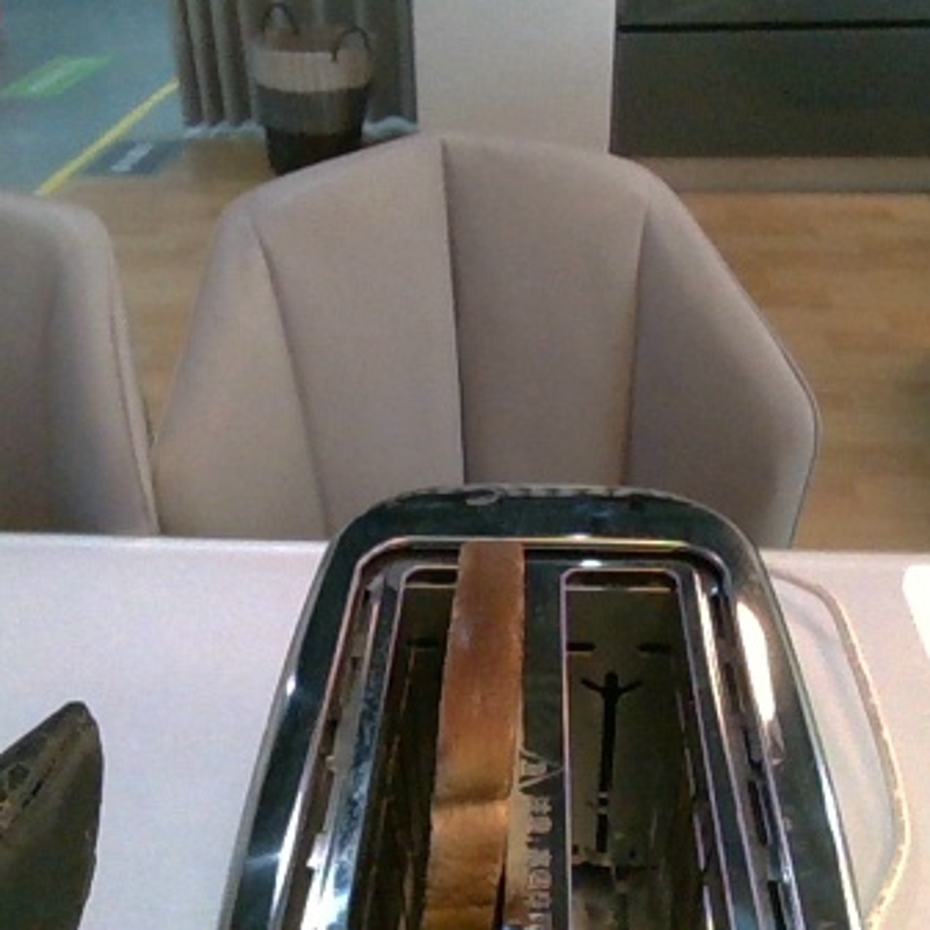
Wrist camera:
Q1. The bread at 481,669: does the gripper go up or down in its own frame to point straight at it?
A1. Move the gripper down.

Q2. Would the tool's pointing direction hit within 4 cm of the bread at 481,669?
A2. No.

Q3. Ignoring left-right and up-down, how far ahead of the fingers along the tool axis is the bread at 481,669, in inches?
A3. 5.6 in from the fingertips.

